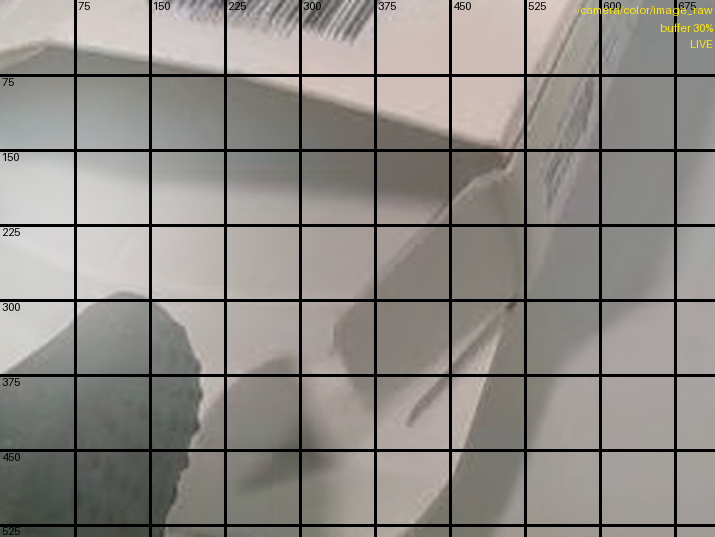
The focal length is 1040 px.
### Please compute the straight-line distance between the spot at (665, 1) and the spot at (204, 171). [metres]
0.071

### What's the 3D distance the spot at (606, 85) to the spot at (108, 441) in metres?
0.081

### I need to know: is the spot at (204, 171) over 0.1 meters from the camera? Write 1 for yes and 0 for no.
1

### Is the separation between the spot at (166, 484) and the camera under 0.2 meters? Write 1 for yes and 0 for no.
1

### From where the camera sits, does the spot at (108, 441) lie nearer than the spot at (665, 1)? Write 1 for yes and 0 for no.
1

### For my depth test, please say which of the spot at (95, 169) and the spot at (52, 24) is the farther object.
spot at (95, 169)

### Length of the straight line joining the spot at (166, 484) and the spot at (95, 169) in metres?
0.067

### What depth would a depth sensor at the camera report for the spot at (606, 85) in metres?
0.131

